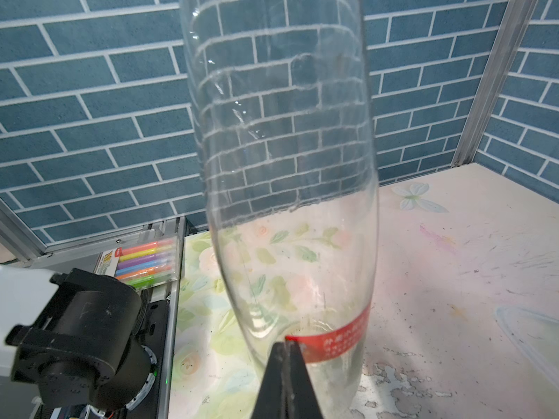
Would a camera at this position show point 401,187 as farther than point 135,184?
Yes

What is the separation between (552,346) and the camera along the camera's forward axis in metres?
0.273

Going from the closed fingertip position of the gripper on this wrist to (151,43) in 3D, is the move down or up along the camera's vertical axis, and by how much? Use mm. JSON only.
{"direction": "up", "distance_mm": 287}

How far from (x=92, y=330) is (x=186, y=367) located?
141 mm

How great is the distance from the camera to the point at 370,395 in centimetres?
25.2

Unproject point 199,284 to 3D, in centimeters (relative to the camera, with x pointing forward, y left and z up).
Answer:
(38.7, 13.2, -11.6)

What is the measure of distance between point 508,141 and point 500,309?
436mm

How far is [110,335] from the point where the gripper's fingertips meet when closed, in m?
0.186

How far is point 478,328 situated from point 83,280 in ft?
1.471

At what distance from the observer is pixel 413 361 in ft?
0.898

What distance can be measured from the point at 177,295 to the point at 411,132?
60.8cm

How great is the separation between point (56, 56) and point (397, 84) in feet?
1.951

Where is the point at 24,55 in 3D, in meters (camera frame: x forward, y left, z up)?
(0.339, 0.358, 0.202)

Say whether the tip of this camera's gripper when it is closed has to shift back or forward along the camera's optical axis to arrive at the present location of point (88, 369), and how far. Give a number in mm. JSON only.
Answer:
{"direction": "forward", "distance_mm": 92}

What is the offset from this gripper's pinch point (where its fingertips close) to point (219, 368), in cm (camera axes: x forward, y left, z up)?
(19.3, 7.5, -13.0)

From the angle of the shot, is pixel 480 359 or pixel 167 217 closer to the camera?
pixel 480 359

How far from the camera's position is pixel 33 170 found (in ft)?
1.358

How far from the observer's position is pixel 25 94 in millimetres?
360

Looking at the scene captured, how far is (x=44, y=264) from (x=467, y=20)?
937mm

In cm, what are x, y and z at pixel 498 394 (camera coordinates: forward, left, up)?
(24.3, -23.3, -18.4)

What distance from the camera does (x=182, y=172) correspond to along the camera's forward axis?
0.475 meters

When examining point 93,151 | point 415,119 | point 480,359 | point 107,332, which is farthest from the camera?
point 415,119

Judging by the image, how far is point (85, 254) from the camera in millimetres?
459

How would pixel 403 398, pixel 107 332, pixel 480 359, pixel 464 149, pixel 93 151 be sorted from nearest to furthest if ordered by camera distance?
1. pixel 107 332
2. pixel 403 398
3. pixel 480 359
4. pixel 93 151
5. pixel 464 149

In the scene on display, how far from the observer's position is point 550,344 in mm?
275

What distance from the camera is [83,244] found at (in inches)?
19.33

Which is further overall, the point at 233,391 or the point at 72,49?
the point at 72,49
